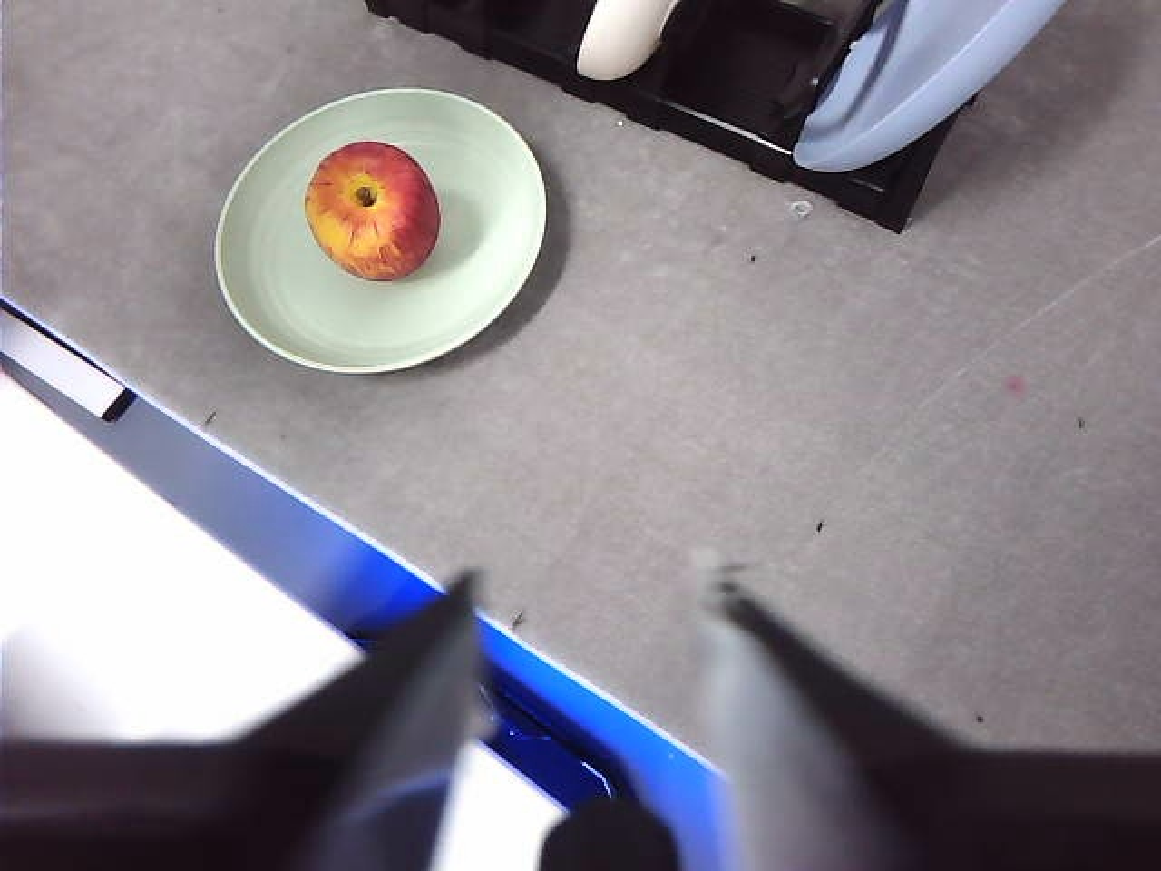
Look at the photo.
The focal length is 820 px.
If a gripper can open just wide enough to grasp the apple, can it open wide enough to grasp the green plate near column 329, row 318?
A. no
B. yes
A

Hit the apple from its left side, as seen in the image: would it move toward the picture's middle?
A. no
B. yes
B

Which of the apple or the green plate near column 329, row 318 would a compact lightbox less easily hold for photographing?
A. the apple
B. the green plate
B

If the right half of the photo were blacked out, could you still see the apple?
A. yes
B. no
A

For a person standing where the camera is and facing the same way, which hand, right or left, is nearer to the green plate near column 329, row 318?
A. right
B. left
B

